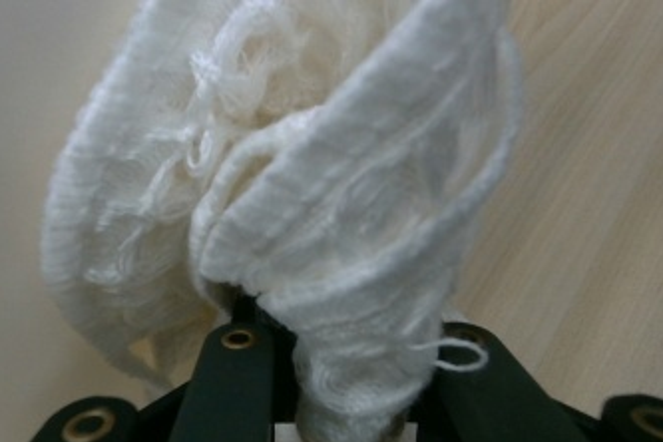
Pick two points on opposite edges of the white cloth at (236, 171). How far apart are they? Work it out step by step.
Real size ≈ 6.7 cm
Opposite edges: (81, 117), (464, 251)
Size in pixels = √((464 - 81)² + (251 - 117)²) = 406 px
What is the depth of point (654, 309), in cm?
14.1
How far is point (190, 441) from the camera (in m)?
0.053
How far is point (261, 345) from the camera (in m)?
0.072
